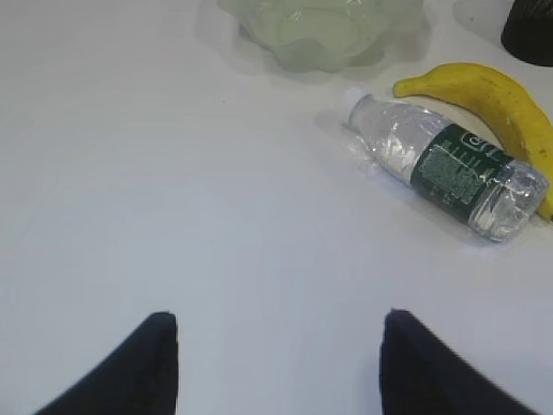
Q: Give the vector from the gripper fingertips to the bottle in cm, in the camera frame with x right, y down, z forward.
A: (15.6, -4.6, 25.7)
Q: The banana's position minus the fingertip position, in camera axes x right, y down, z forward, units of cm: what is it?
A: (18.5, -14.2, 35.7)
